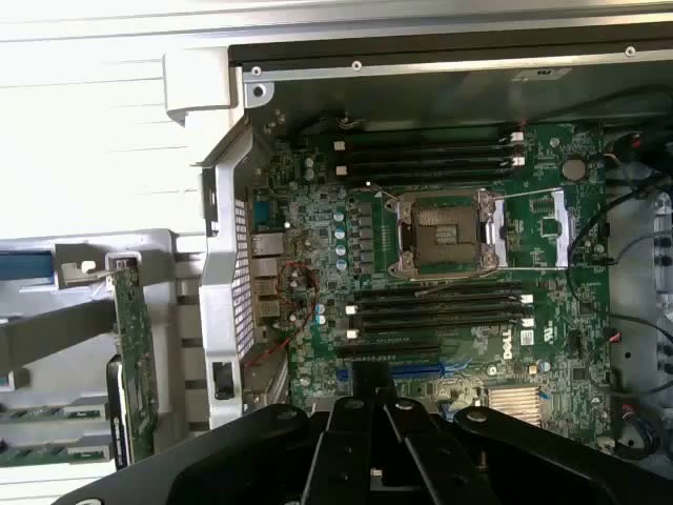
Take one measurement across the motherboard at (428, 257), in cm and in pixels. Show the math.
True size: about 23.8 cm
Edges: (426, 131), (431, 402)
Size in the image = sqrt((431 - 426)^2 + (402 - 131)^2) = 271 px
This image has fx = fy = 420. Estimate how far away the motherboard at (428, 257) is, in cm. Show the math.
Distance = focal length * true size / size in the image = 420 * 23.8 / 271 = 36.9 cm
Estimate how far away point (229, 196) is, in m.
0.223
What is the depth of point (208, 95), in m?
0.205
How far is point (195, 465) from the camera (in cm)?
8.0
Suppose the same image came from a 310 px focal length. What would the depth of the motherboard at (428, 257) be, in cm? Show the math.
Distance = focal length * true size / size in the image = 310 * 23.8 / 271 = 27.2 cm
